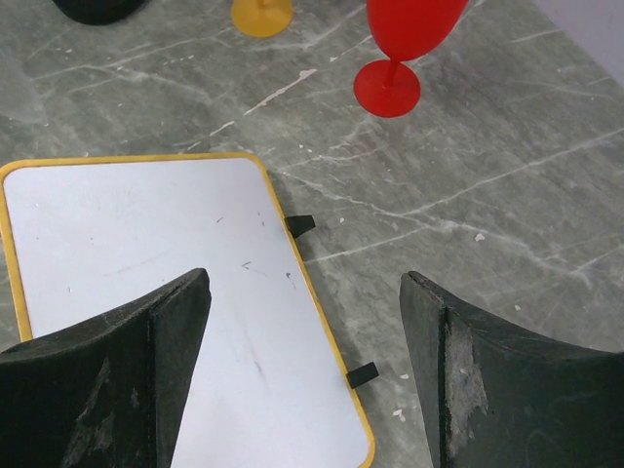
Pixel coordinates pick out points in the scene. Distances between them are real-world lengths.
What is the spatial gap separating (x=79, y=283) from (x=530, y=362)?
0.273m

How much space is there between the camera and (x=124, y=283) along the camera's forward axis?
26.8 centimetres

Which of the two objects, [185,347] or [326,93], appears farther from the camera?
[326,93]

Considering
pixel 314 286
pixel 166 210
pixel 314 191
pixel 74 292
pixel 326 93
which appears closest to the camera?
pixel 74 292

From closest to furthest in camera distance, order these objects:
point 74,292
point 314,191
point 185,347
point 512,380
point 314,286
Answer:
point 512,380, point 185,347, point 74,292, point 314,286, point 314,191

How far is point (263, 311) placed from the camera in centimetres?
31.5

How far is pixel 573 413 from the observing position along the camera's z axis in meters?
0.057

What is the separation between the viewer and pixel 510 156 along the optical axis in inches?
16.23

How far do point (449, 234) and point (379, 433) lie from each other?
20.0 cm

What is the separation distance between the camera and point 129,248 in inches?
11.05

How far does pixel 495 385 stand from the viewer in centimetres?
7.4

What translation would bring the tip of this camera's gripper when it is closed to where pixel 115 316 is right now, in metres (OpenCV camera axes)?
(-0.047, 0.004, -0.056)

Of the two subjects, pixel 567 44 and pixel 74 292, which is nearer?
pixel 74 292

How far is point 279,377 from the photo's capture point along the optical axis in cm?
29.8

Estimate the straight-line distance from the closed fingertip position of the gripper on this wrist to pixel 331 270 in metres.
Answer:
0.231

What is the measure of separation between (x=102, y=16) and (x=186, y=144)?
0.642 ft

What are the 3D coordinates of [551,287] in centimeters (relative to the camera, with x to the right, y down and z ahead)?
(23.0, 5.5, 37.6)

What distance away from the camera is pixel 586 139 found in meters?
0.418

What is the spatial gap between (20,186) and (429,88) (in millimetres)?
395

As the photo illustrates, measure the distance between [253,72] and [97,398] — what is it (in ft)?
1.400

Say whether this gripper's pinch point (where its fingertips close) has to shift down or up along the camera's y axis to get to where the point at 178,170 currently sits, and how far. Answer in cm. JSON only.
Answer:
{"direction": "up", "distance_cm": 7.0}

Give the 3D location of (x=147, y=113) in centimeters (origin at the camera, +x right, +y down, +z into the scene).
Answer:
(-19.1, -13.1, 42.4)

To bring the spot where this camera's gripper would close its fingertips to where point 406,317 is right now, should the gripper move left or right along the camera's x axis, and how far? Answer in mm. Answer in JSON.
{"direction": "right", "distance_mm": 35}

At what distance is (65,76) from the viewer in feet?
1.430

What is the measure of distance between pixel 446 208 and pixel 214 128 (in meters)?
0.262

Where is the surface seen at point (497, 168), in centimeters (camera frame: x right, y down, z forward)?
(19.1, -6.8, 40.9)

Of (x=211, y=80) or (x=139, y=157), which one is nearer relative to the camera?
(x=139, y=157)
